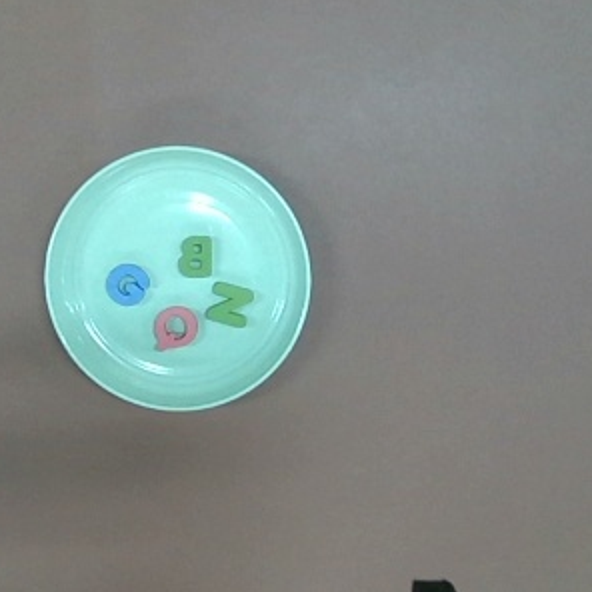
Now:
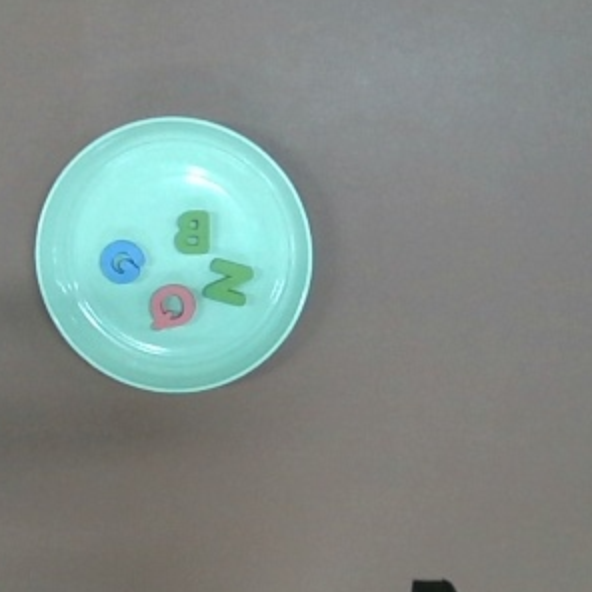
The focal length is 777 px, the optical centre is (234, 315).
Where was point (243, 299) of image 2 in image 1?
[243, 320]
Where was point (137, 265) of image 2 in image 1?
[142, 287]
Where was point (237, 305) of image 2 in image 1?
[238, 326]
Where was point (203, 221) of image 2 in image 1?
[205, 245]
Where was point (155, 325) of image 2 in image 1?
[158, 345]
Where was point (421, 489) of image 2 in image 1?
[417, 506]
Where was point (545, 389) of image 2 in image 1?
[536, 408]
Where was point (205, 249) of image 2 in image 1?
[207, 272]
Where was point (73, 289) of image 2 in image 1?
[80, 310]
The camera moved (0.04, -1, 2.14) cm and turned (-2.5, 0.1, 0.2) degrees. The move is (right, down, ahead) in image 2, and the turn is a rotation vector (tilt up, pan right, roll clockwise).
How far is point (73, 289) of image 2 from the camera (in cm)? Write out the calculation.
Same point in image 1: (80, 310)
Lens distortion: small
Corrected for the turn = (80, 310) rotated by (2.5, -0.1, -0.2) degrees = (78, 277)
Disparity in y = 277 - 289 = -12 px
Pixels from centre = 277 - 315 = -38 px
Depth = (focal length × move down - pixels from centre × move ahead) / disparity = (777 × (-1) - (-38) × 2.14) / (-12) = (-777 - (-81.32)) / (-12) = -695.68 / (-12) = 58.0 cm
